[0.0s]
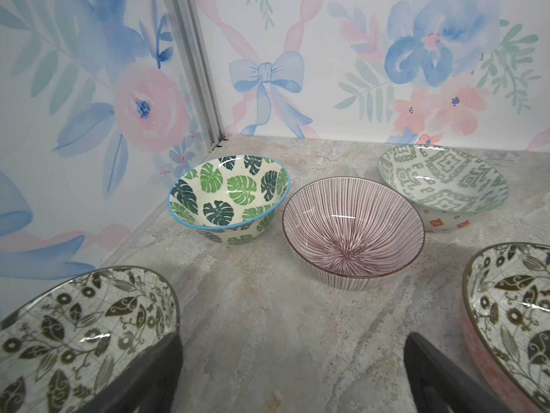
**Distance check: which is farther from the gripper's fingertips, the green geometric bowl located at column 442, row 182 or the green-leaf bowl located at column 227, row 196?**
the green geometric bowl

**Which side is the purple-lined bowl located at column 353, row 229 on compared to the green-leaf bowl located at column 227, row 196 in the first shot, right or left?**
right

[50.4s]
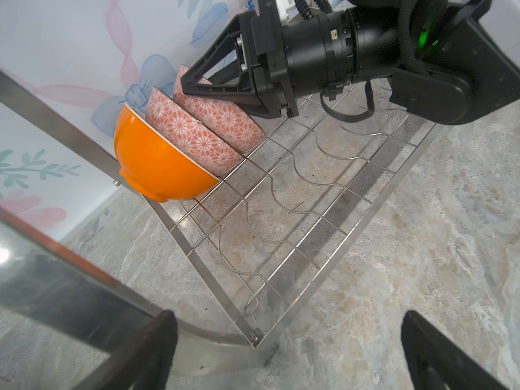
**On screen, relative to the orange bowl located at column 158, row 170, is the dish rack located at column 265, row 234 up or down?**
down

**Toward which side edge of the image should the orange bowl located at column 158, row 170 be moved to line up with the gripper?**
right

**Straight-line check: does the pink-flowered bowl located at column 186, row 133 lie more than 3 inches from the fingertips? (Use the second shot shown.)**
yes

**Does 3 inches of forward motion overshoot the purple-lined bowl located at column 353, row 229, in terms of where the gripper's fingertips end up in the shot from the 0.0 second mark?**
no

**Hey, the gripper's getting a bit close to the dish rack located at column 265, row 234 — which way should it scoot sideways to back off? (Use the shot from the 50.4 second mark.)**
right

